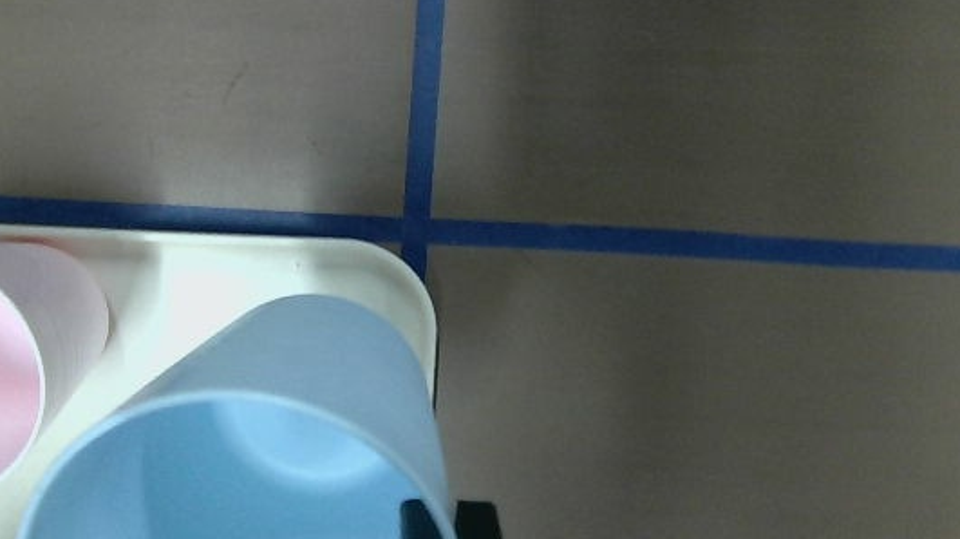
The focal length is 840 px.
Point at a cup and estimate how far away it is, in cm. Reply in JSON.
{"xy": [228, 503], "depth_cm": 20.1}
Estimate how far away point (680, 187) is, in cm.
31.0
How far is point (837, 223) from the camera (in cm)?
31.1
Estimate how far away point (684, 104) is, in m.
0.305
